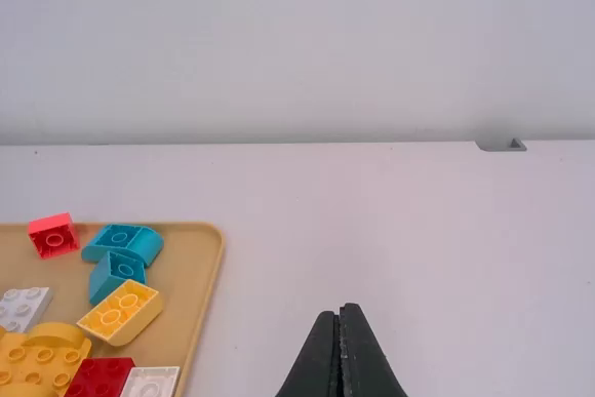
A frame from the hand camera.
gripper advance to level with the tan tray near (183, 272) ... 8.4 inches
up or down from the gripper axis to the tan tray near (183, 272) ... Down
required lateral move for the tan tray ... Left
